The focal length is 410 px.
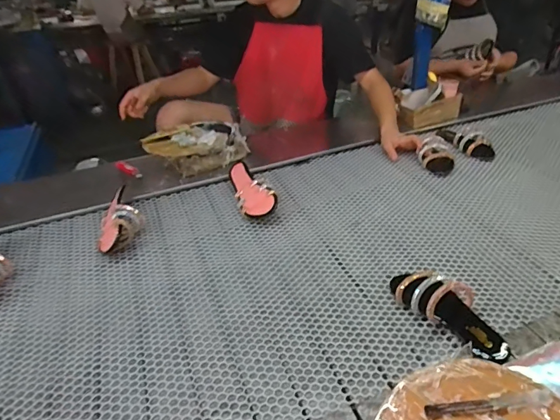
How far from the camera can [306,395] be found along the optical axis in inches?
23.01

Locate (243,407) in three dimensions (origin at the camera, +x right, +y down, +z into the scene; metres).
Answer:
(-0.049, 0.280, 0.582)

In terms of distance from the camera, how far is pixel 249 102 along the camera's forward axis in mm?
1535

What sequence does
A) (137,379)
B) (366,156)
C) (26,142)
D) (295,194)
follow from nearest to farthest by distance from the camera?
(137,379) → (295,194) → (366,156) → (26,142)

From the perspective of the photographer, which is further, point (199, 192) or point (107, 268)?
point (199, 192)

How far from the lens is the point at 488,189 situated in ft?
3.236

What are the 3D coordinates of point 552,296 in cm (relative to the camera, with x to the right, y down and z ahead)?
(49.0, 15.4, 67.2)

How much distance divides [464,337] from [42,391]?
653 millimetres

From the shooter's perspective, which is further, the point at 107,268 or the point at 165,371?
the point at 107,268

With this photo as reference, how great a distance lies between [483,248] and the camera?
79.9 cm

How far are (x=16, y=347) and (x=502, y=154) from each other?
1.219 m

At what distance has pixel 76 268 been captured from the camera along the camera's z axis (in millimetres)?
910

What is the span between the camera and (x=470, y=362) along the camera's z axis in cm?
47.1

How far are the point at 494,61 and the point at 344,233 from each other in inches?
47.11

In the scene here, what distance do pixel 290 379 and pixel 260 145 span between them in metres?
0.792

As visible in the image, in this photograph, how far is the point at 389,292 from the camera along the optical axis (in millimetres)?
739

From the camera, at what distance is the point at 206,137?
1178mm

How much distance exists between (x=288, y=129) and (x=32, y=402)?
977mm

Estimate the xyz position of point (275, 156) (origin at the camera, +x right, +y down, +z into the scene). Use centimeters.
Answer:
(-0.7, -15.9, 125.0)

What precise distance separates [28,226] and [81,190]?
20.2 centimetres

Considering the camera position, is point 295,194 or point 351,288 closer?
point 351,288

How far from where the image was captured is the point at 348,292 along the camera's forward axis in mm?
749

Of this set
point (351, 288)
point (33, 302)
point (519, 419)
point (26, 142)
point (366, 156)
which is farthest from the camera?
point (26, 142)
